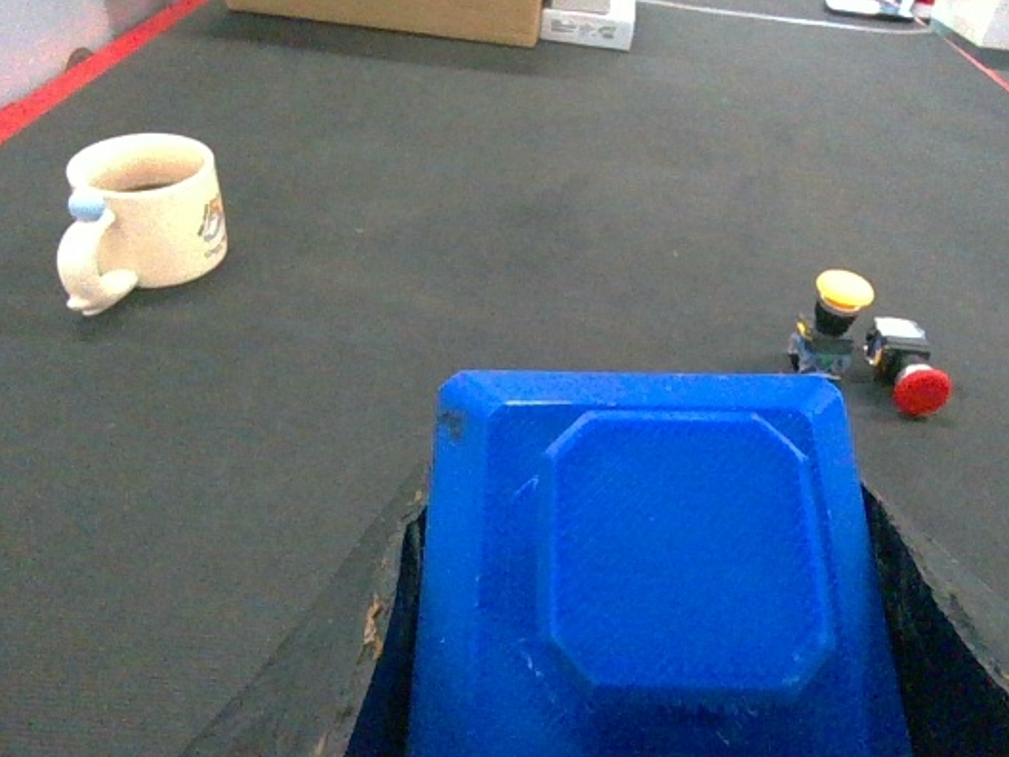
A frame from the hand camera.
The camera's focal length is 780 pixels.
A grasp on the white mug requires a jaw opening of about 11.3 cm.
The estimated depth of the white mug from the camera is 53.8 cm.
